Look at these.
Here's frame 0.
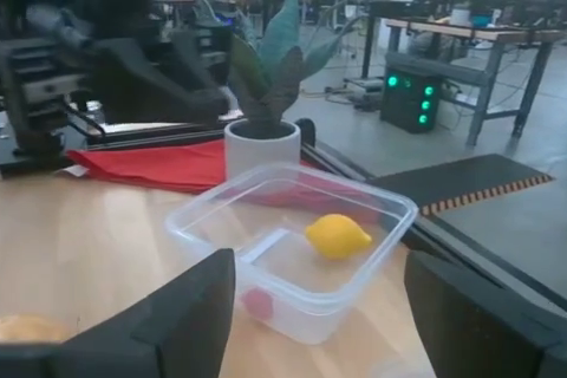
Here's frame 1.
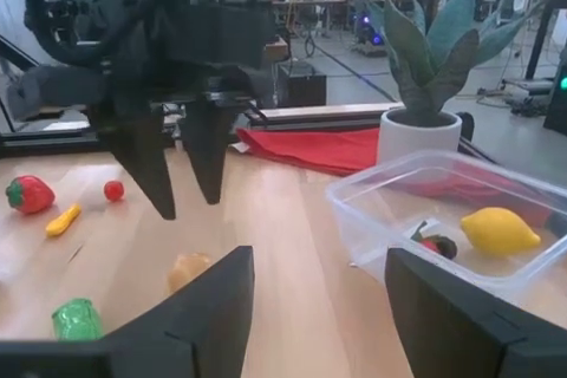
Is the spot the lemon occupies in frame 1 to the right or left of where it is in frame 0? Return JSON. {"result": "right"}
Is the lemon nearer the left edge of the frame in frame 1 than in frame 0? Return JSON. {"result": "no"}
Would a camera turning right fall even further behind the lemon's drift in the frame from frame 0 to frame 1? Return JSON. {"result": "no"}
